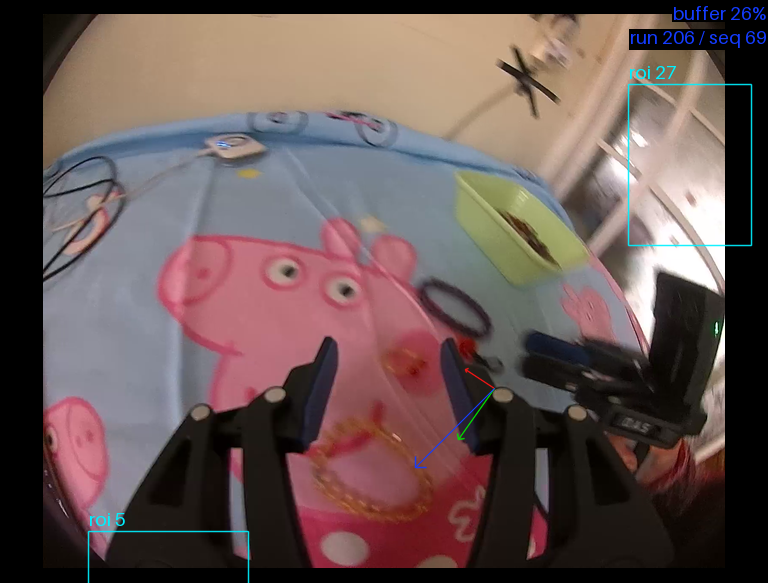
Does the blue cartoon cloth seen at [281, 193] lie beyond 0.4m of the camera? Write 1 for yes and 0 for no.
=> 0
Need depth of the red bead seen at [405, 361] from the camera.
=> Close to 0.167m.
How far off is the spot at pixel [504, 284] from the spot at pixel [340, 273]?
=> Looks like 0.171m.
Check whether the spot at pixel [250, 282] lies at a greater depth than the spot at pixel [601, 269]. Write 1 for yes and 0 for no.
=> 0
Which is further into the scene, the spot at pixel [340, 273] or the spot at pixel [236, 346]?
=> Probably the spot at pixel [340, 273].
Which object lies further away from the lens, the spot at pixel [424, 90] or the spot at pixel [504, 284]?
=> The spot at pixel [424, 90].
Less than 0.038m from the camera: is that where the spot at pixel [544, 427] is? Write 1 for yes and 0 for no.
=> 0
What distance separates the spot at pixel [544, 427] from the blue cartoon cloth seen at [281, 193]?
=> The distance is about 0.272m.
